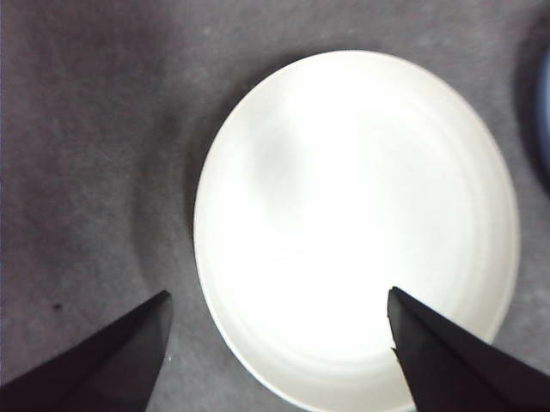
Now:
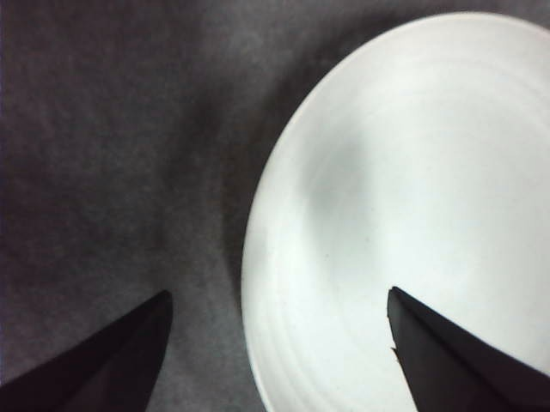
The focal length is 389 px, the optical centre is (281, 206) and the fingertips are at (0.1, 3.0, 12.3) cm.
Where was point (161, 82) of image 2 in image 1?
[137, 103]
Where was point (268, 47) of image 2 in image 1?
[212, 78]
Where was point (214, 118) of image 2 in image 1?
[175, 127]
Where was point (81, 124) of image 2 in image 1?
[81, 131]
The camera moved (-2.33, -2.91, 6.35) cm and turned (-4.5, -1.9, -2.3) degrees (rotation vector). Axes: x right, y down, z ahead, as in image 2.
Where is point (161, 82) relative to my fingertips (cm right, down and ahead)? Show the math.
In image 1: (137, 103)
Lens distortion: small
Corrected for the turn = (137, 103) rotated by (4.5, 1.9, 2.3) degrees = (153, 65)
Shift in y = 65 - 82 = -17 px
Pixels from centre = 65 - 206 = -141 px
Depth = (focal length * move down - pixels from centre * move ahead) / shift = (389 * (-2.91) - (-141) * 6.35) / (-17) = (-1131.99 - (-895.35)) / (-17) = -236.64 / (-17) = 13.9 cm
Right of the camera = (x - centre x) * depth / focal length = (161 - 281) * 13.9 / 389 = -4.3 cm
Down from the camera = (y - centre y) * depth / focal length = (82 - 206) * 13.9 / 389 = -4.4 cm
From the fingertips = (right, down, depth) - fingertips = (-4.3, -4.4, 13.9) - (0.1, 3.0, 12.3) = (-4.4, -7.4, 1.6) cm
Would the fingertips close on that exact spot? no
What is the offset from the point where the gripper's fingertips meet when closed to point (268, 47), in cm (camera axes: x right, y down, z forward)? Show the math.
In image 1: (212, 78)
Lens distortion: small
Corrected for the turn = (212, 78) rotated by (4.5, 1.9, 2.3) degrees = (229, 41)
Shift in x = 229 - 268 = -39 px
Pixels from centre = 229 - 281 = -52 px
Depth = (focal length * move right - pixels from centre * move ahead) / shift = (389 * (-2.33) - (-52) * 6.35) / (-39) = (-906.37 - (-330.2)) / (-39) = -576.17 / (-39) = 14.8 cm
Right of the camera = (x - centre x) * depth / focal length = (268 - 281) * 14.8 / 389 = -0.5 cm
Down from the camera = (y - centre y) * depth / focal length = (47 - 206) * 14.8 / 389 = -6.0 cm
From the fingertips = (right, down, depth) - fingertips = (-0.5, -6.0, 14.8) - (0.1, 3.0, 12.3) = (-0.6, -9.0, 2.5) cm
Would the fingertips close on that exact spot? no
